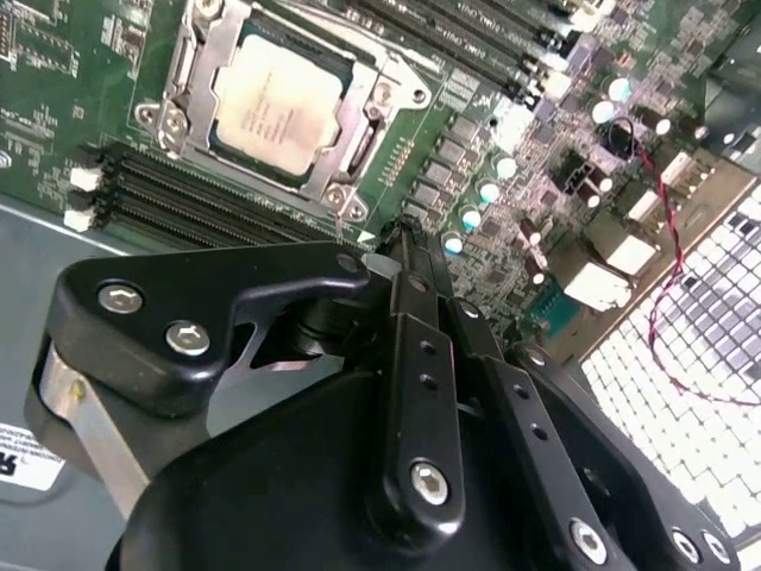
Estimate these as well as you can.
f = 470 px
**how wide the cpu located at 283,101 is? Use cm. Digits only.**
4.8

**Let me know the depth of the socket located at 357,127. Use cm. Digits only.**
18.7

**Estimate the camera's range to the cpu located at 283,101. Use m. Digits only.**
0.180

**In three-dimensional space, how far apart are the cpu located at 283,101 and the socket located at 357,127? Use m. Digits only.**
0.030

